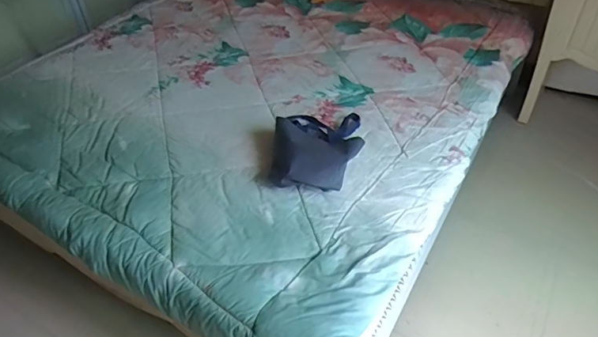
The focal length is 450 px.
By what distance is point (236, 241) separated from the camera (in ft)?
3.838

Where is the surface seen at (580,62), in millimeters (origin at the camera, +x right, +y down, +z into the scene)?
(1207, -453, 1945)

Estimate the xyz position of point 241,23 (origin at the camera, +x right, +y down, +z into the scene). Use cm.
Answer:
(-27.5, -69.5, 216.0)

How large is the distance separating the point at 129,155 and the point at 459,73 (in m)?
1.233

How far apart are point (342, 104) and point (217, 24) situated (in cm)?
90.9

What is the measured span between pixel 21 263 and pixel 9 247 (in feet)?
0.393

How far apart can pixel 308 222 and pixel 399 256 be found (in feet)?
0.841

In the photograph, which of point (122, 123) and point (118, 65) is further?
point (118, 65)

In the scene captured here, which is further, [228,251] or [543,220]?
[543,220]

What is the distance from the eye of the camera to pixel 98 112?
1.712m

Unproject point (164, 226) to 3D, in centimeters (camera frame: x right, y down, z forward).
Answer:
(-37.1, 16.0, 122.9)

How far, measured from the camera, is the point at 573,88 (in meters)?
2.044

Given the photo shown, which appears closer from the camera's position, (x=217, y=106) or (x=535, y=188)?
(x=217, y=106)

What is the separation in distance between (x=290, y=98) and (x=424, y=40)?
2.173ft

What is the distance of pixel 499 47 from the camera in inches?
70.77

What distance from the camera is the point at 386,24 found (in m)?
2.064

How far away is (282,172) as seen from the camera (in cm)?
126.4

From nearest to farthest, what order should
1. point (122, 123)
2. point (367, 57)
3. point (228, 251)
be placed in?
point (228, 251) → point (122, 123) → point (367, 57)

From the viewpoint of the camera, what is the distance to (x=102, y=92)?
1.809 metres

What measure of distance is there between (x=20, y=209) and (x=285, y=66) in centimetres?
107.3

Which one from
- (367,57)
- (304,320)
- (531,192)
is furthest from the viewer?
(531,192)

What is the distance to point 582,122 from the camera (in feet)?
6.948

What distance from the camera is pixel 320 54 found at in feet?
6.254
